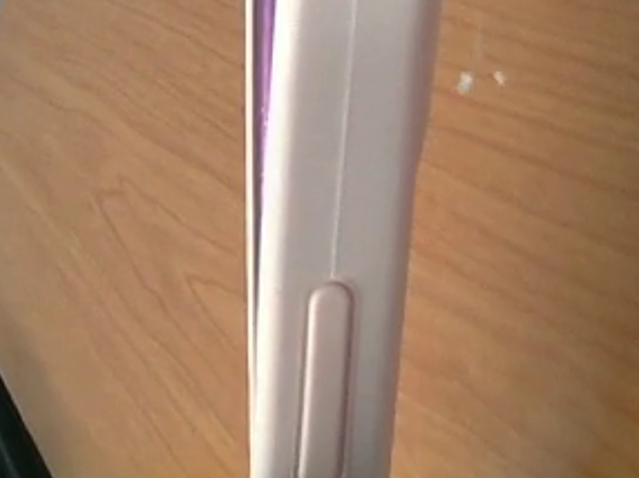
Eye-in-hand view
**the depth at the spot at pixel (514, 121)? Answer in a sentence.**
The spot at pixel (514, 121) is at a depth of 18.7 cm.

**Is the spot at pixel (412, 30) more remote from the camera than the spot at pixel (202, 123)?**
No.

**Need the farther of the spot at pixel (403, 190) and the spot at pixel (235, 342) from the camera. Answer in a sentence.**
Between the spot at pixel (235, 342) and the spot at pixel (403, 190), the one that lies farther from the camera is the spot at pixel (235, 342).

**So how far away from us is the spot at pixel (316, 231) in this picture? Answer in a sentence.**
The spot at pixel (316, 231) appears at a camera distance of 7.0 cm.

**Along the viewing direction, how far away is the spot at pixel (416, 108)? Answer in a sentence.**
By my estimate, the spot at pixel (416, 108) is 6.8 cm from the camera.

